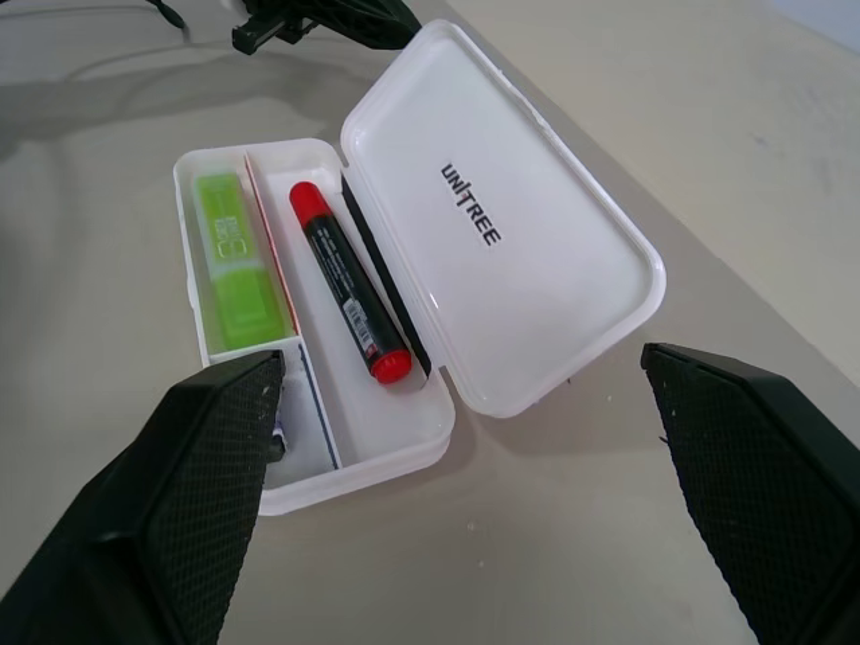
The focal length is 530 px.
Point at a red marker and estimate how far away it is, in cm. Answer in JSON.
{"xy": [378, 339], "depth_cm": 22.8}
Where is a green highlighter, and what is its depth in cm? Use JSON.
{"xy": [249, 305], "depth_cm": 23.4}
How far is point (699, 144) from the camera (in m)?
0.386
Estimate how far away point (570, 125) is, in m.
0.385
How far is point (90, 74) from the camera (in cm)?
36.2
